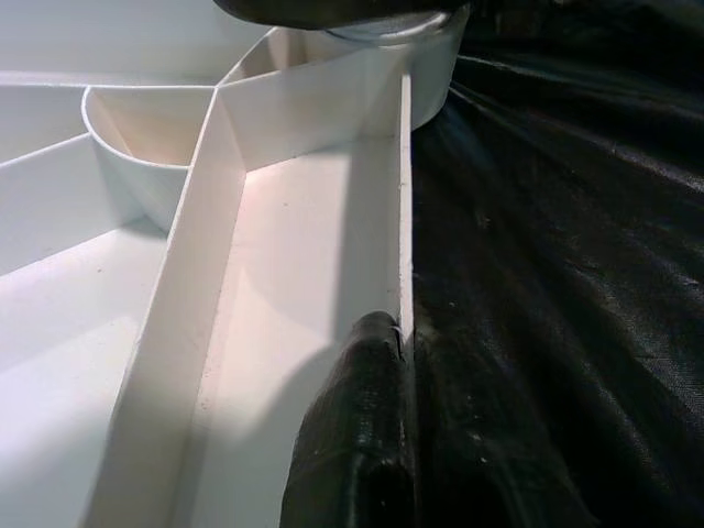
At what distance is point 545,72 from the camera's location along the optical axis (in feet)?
0.60

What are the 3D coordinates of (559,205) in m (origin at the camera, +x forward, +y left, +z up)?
(0.148, -0.067, 0.020)

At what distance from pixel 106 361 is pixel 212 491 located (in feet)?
0.19

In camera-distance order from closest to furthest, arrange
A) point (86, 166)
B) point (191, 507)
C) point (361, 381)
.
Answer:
point (361, 381), point (191, 507), point (86, 166)

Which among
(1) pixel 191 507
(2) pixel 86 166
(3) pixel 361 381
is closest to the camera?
(3) pixel 361 381

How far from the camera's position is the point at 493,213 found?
0.15 metres

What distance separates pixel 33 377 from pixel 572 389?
15.6 centimetres

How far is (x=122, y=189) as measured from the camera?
164 millimetres

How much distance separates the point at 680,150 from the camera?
0.16m

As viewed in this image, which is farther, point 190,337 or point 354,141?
point 354,141

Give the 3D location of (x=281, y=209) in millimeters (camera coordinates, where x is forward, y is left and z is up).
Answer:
(165, 28, 21)

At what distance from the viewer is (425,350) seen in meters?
0.07

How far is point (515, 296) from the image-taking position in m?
0.13

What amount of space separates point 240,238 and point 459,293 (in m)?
0.08

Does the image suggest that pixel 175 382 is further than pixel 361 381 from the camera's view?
Yes

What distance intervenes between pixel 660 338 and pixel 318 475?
10.8cm

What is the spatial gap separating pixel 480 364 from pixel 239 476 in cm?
7.2

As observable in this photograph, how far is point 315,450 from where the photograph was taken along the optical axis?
0.06 m

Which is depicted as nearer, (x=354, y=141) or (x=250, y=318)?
(x=250, y=318)

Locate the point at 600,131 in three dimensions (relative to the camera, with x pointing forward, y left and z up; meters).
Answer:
(0.167, -0.091, 0.051)

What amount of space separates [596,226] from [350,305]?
0.08 metres

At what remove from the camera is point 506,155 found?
161 millimetres

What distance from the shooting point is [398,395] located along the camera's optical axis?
2.58 inches
